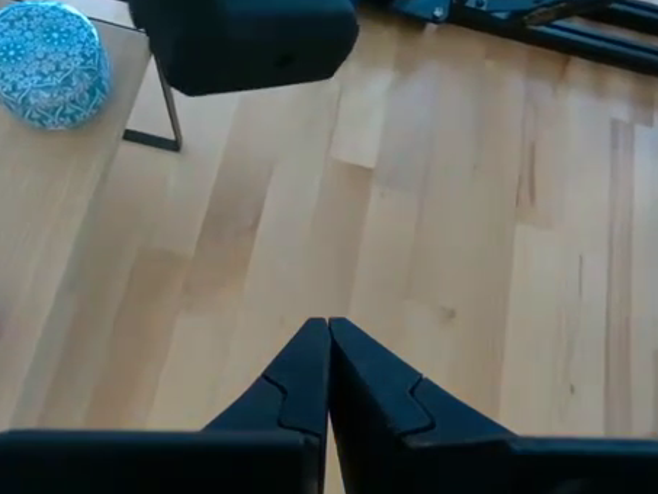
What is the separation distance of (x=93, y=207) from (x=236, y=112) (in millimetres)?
222

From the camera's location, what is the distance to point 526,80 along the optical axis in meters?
0.511

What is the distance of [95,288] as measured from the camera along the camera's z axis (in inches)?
14.47

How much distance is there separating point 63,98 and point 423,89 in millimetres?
356

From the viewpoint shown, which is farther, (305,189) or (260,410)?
(305,189)

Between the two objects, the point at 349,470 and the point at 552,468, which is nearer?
the point at 552,468

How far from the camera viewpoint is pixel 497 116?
1.612 feet

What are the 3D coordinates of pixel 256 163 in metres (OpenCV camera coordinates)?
(-0.067, -0.076, 0.427)

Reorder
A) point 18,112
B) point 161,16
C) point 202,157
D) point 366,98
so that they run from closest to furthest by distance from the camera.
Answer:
point 161,16 < point 18,112 < point 202,157 < point 366,98

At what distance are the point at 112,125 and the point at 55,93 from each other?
0.042 m

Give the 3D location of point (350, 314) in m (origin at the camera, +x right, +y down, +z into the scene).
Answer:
(0.018, 0.058, 0.404)

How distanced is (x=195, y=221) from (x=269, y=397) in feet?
1.162

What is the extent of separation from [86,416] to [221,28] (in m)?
0.331

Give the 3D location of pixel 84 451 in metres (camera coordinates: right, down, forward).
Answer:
(-0.018, 0.015, 0.033)

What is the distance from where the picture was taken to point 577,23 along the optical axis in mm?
530

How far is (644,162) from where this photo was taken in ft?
1.677

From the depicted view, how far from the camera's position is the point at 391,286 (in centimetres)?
41.9

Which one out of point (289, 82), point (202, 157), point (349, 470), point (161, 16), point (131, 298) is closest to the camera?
point (349, 470)

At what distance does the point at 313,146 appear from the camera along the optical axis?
1.454ft

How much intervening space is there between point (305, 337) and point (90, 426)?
12.83 inches

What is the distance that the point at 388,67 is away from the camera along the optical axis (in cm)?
48.4

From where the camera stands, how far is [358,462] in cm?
7.7

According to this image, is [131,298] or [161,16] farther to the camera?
[131,298]
